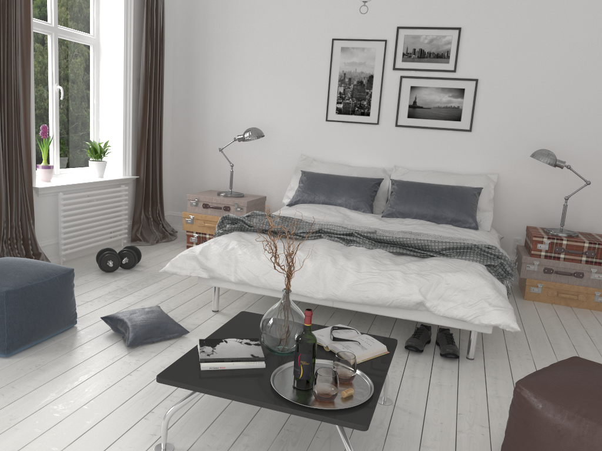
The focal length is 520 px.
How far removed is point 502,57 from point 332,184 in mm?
1934

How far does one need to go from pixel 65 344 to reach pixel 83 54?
124 inches

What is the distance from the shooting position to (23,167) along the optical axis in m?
3.87

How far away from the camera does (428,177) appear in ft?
15.9

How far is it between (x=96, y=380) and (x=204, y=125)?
3.74 meters

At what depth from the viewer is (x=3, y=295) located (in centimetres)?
262

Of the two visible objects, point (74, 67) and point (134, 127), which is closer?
point (74, 67)

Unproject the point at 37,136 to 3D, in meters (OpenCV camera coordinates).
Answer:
(-2.29, -0.77, 4.53)

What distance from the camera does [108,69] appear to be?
16.7ft

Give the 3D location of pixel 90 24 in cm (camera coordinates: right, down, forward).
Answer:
(-201, -192, 497)

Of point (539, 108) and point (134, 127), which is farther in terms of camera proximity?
point (134, 127)

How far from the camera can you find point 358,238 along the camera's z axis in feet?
11.5

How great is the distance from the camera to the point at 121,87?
199 inches

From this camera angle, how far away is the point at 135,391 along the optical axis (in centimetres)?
246

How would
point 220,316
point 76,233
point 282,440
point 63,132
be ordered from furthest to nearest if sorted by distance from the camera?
point 63,132, point 76,233, point 220,316, point 282,440

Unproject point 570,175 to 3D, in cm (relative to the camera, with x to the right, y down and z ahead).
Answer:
(246, -46, 475)

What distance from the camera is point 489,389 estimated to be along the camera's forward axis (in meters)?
2.74

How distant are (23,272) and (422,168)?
3.65 metres

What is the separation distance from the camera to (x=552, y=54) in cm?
465

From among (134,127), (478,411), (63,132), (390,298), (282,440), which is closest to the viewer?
(282,440)

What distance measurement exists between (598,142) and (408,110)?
1.71 m

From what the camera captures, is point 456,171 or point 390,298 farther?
point 456,171

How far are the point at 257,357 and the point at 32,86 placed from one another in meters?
3.09
